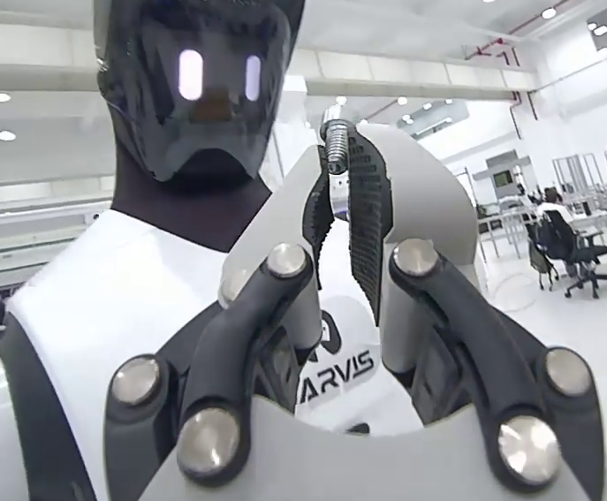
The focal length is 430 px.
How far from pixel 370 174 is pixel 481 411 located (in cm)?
6.5

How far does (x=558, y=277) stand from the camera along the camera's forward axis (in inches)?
179.52

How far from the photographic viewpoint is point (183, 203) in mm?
371

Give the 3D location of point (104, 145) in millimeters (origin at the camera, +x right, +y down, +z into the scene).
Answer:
(-2669, -1404, 5942)

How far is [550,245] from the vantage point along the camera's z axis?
412.3 centimetres

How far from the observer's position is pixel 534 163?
21.079 feet

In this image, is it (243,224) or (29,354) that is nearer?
(29,354)

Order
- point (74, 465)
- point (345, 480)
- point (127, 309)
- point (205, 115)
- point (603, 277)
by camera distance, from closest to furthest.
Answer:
point (345, 480), point (74, 465), point (127, 309), point (205, 115), point (603, 277)

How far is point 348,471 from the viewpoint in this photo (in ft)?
0.208

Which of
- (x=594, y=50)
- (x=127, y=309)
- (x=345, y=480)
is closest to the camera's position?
(x=345, y=480)

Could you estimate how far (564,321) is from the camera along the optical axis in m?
3.732

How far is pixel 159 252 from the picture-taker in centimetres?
32.9

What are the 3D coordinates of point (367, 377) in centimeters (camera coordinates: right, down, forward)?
(4.2, 8.6, 31.4)

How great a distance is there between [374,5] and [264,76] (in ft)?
18.235

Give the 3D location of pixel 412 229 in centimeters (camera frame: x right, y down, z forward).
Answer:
(2.3, -0.4, 9.6)

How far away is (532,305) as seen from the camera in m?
4.354

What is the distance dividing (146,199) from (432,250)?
1.067ft

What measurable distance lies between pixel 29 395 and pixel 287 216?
0.827 ft

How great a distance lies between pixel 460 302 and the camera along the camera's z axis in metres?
0.080

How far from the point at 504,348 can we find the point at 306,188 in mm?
62

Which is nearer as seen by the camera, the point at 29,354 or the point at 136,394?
the point at 136,394

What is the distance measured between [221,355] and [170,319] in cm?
23.1

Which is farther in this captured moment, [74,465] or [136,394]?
[74,465]
